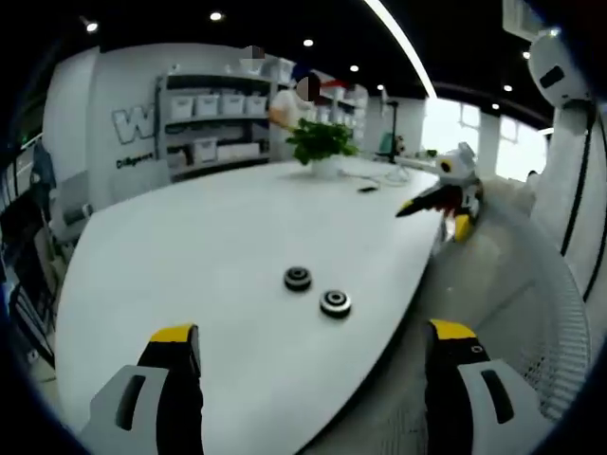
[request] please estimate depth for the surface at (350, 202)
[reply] Roughly 27 in.
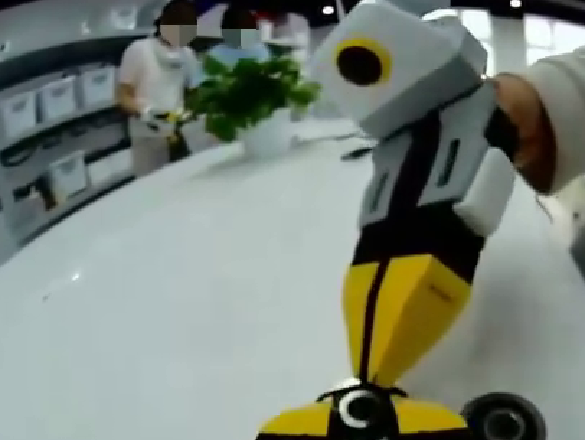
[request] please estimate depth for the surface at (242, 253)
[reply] Roughly 12 in.
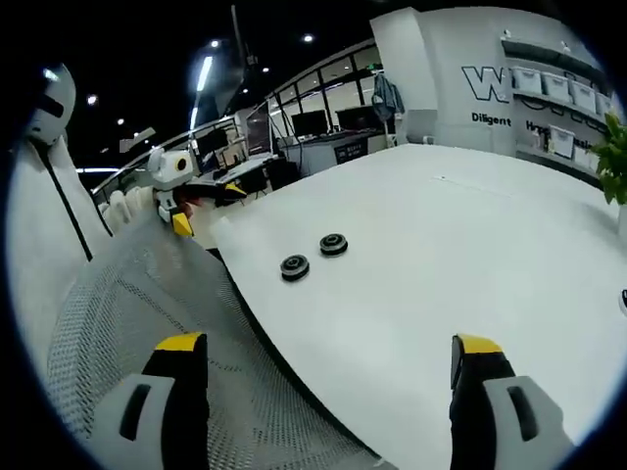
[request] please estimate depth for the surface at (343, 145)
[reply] Roughly 78 in.
